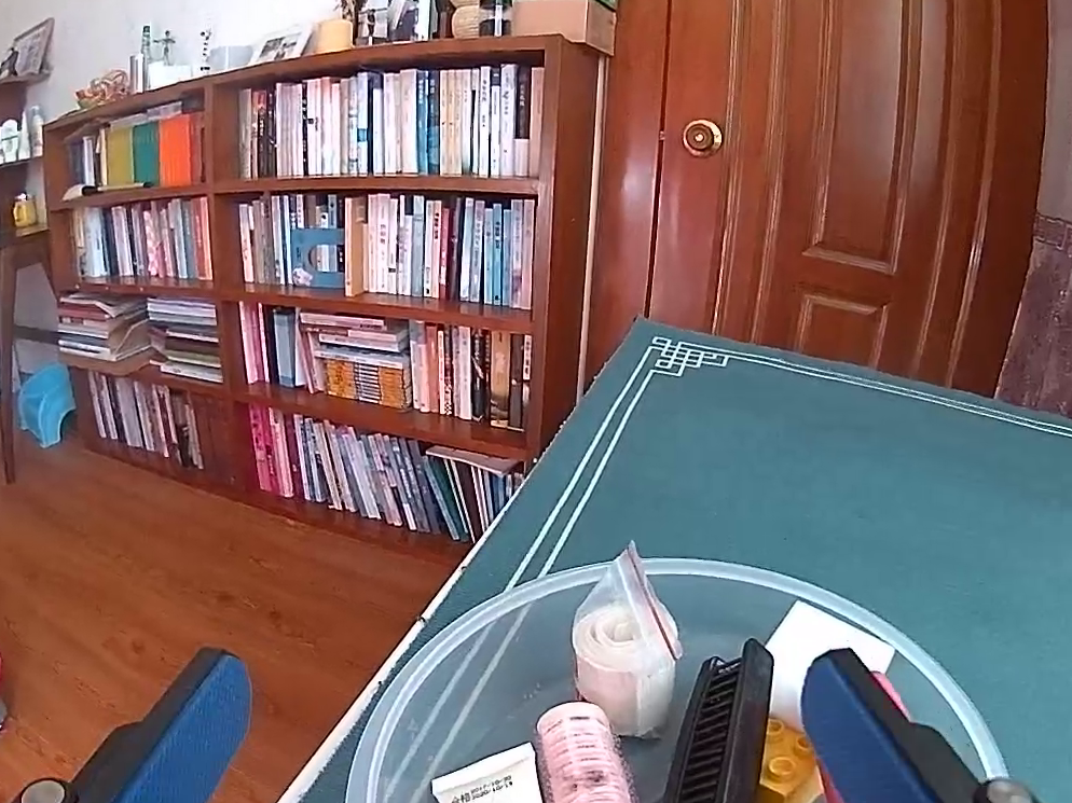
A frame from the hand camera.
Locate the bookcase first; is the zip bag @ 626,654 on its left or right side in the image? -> right
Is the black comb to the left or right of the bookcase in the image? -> right
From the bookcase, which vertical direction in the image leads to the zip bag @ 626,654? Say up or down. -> down
